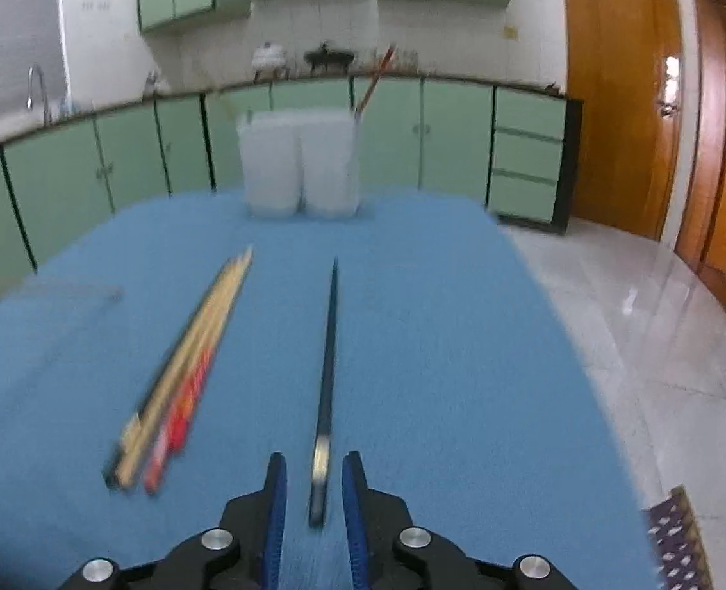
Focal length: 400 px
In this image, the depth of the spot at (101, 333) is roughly 10.0 in.
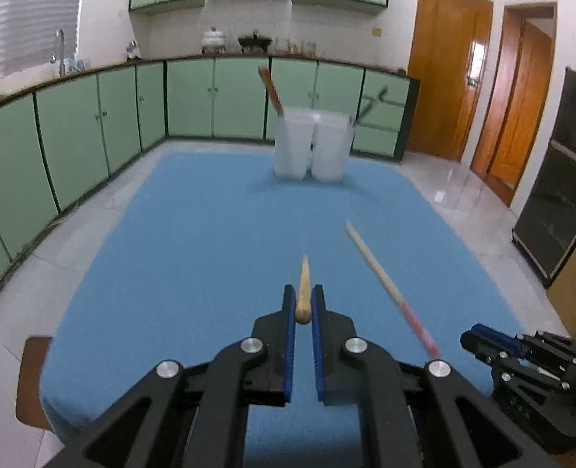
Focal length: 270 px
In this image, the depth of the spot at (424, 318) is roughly 10.6 in.
